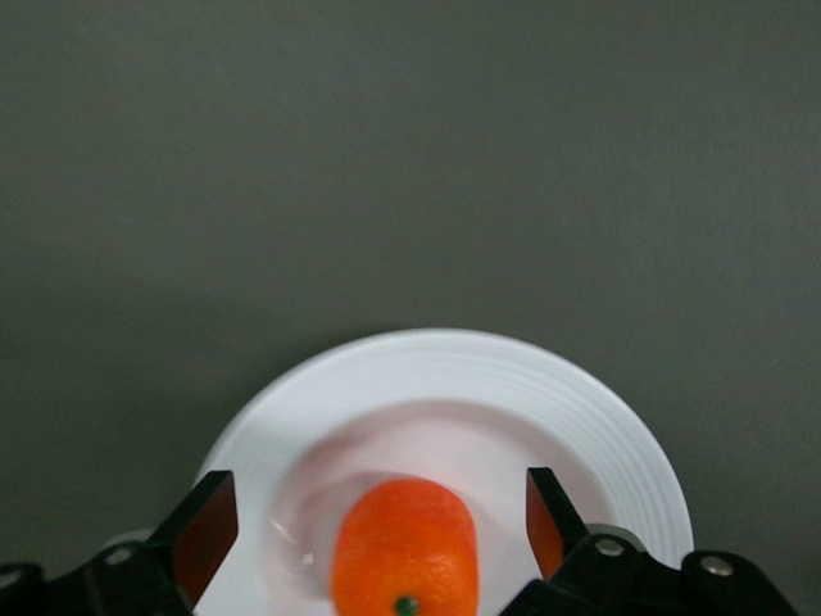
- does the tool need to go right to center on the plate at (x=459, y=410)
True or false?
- True.
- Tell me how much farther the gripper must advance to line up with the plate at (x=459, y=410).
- Around 0.053 metres.
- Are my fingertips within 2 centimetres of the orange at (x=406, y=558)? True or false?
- False.
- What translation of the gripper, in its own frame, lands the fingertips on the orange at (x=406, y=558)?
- 0.007 metres right, 0.029 metres down and 0.015 metres forward.
